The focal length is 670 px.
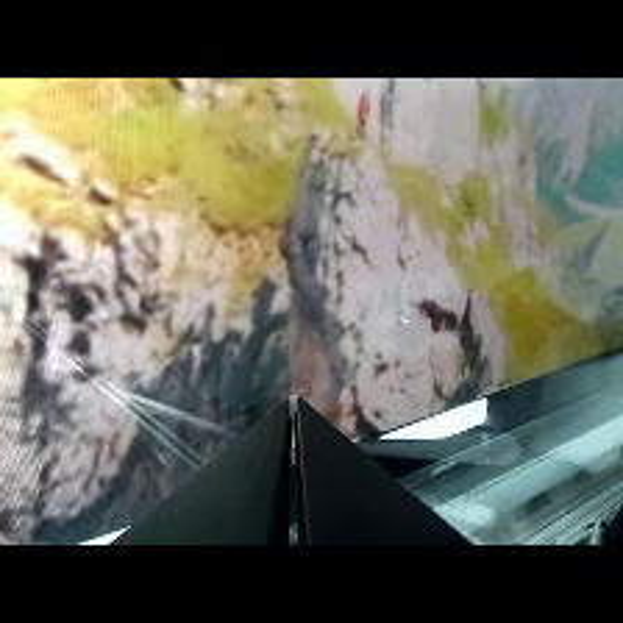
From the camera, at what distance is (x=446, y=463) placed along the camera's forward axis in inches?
19.79

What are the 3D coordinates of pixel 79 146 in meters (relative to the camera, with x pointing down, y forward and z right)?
(-0.069, 0.261, -0.083)

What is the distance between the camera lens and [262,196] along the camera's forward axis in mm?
324

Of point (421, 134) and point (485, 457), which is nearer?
point (421, 134)

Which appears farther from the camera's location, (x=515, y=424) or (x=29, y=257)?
(x=515, y=424)

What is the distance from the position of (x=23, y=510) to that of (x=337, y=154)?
229 mm

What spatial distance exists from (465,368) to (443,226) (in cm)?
11.6

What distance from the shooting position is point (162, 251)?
0.975ft

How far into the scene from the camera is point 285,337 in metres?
0.360

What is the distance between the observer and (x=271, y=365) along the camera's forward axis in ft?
1.177

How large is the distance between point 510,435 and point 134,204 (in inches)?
15.48

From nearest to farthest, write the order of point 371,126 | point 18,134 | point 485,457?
point 18,134
point 371,126
point 485,457

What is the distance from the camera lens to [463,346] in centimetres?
47.1

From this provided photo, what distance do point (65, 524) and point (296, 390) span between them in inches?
5.45

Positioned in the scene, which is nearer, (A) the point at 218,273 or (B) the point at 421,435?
(A) the point at 218,273

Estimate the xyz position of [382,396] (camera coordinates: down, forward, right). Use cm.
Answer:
(4.7, 42.9, 5.9)

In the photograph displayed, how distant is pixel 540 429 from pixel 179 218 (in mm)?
417

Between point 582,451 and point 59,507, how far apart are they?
0.525 meters

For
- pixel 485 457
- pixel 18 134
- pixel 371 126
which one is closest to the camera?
pixel 18 134

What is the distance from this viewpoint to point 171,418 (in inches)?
12.89

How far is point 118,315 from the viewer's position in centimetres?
29.2

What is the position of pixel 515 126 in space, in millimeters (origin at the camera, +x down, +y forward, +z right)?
(-130, 441, 149)

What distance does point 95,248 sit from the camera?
10.89 inches
